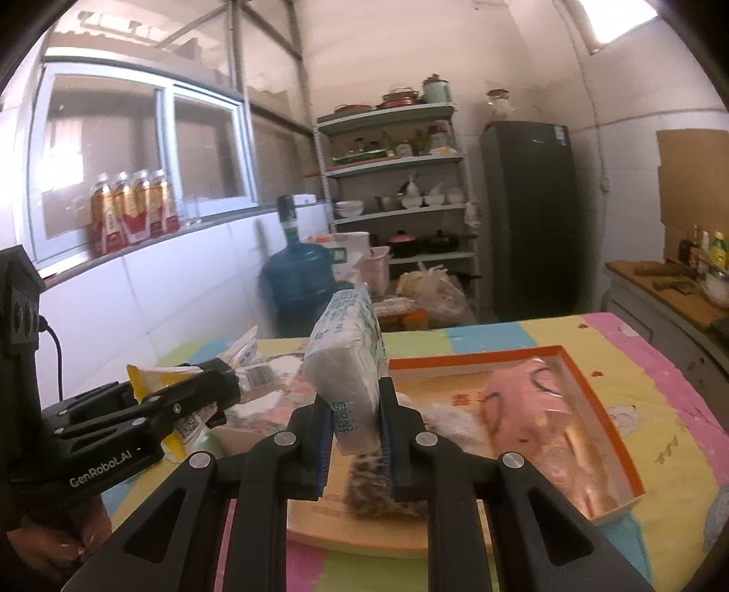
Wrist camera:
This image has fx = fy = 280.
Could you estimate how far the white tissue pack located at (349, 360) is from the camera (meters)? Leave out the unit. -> 0.096
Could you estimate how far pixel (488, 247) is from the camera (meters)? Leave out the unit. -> 1.973
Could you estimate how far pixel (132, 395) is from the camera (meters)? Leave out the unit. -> 0.133
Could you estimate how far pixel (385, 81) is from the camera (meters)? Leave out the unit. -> 1.714
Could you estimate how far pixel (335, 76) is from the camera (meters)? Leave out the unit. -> 1.756
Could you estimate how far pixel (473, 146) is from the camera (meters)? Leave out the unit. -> 1.784
